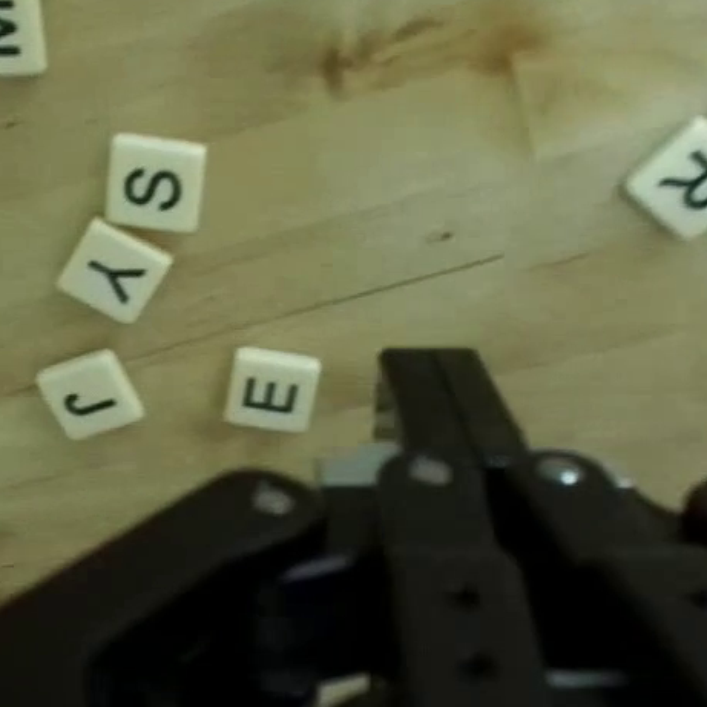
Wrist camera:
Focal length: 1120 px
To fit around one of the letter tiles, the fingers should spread 19mm.
